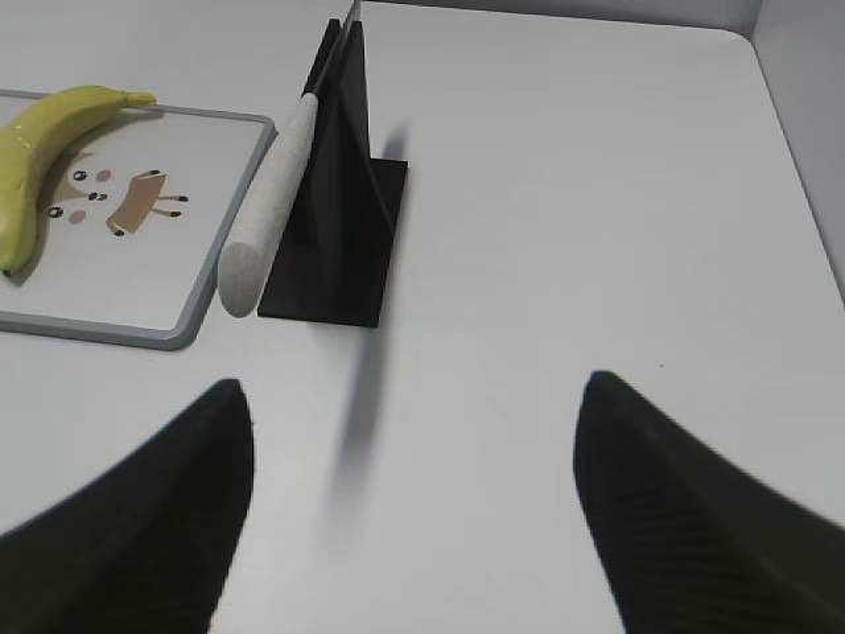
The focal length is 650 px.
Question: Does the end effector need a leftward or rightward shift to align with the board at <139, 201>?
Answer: left

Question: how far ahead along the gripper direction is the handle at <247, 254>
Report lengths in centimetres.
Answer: approx. 13.8 centimeters

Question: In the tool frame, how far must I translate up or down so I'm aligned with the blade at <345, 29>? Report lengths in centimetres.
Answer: up by 5.5 centimeters

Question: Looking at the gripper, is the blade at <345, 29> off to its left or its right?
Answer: left

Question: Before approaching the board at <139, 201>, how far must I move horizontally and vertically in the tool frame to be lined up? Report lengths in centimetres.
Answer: left by 19.1 centimeters, down by 5.9 centimeters

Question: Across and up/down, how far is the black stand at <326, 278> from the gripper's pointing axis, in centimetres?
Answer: left by 5.0 centimeters, down by 7.6 centimeters

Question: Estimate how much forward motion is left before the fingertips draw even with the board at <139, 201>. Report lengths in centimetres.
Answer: approx. 35.3 centimeters

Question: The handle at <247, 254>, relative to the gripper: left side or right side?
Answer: left

